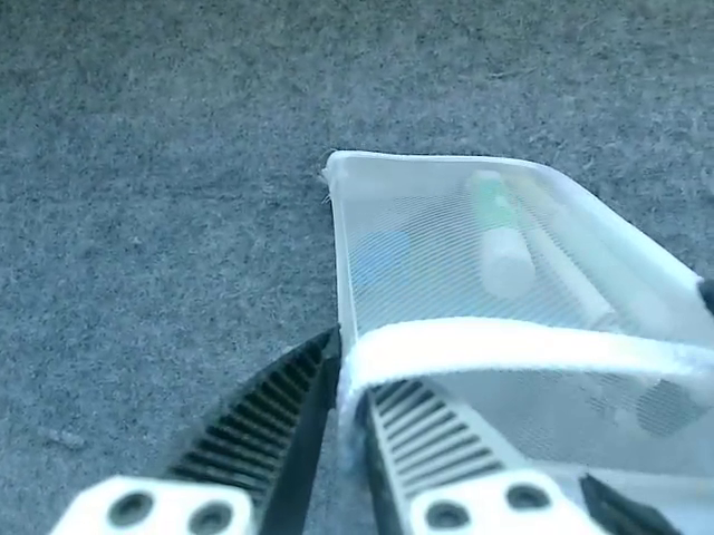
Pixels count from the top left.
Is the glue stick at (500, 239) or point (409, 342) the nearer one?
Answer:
point (409, 342)
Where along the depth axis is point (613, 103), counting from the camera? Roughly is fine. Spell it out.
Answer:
twenty-eight centimetres
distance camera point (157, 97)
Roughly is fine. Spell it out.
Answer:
thirty-one centimetres
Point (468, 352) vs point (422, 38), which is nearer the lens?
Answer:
point (468, 352)
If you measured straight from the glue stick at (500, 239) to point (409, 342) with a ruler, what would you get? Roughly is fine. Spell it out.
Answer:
sixteen centimetres
